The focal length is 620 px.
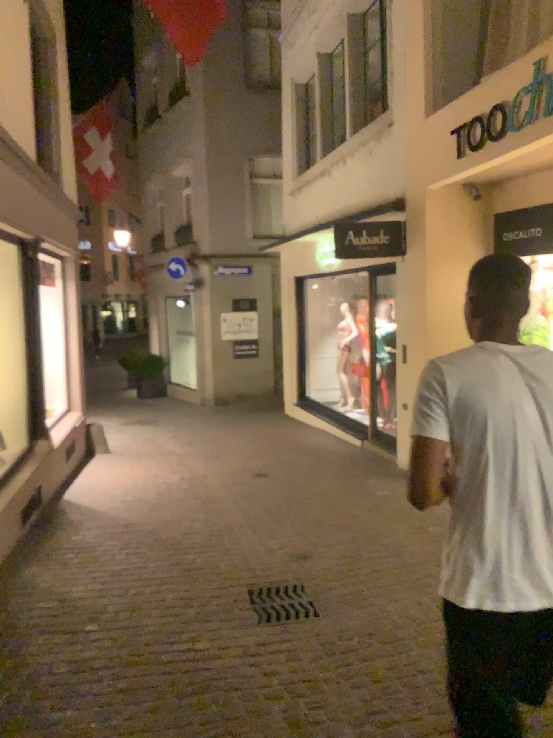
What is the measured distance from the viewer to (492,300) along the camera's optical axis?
1619mm

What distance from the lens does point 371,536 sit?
4.62 metres

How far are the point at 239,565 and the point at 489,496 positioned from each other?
2.97 m

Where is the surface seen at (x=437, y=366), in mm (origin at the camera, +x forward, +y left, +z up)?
(1562, -409, -13)

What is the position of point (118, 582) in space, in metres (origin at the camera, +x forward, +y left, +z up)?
(3.90, 0.99, -1.39)

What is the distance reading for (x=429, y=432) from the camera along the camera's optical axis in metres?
1.56

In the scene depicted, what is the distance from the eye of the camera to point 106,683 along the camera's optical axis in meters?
2.79

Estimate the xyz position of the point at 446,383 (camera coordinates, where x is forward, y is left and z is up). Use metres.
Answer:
(1.53, -0.42, -0.06)

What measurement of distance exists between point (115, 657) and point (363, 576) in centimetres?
162

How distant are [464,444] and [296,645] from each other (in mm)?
2047

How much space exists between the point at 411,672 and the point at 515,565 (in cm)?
162

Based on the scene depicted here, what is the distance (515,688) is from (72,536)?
3.75 m

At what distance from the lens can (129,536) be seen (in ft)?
15.5

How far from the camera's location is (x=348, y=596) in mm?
3652

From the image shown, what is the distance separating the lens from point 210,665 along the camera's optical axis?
293cm

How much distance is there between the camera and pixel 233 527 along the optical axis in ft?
16.0

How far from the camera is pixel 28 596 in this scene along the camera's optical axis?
3688 millimetres
